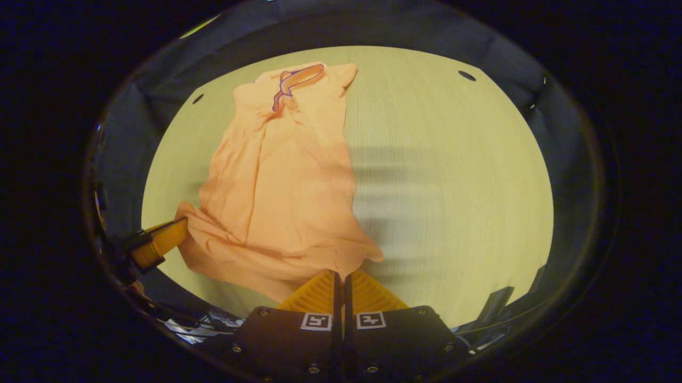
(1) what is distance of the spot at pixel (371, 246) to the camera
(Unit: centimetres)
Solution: Approx. 17.3 centimetres.
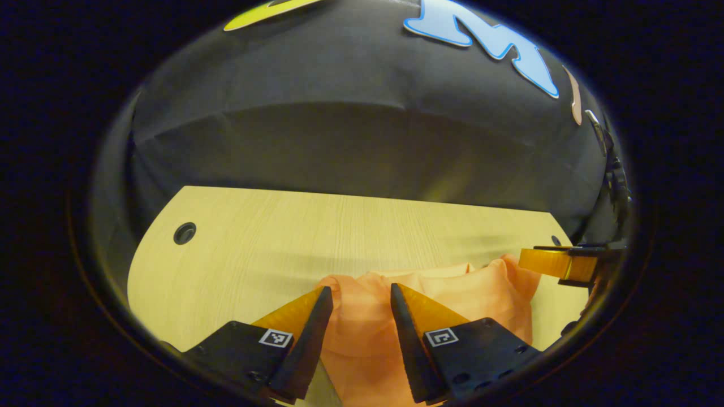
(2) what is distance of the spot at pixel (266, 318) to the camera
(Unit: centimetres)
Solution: Approx. 7.9 centimetres.
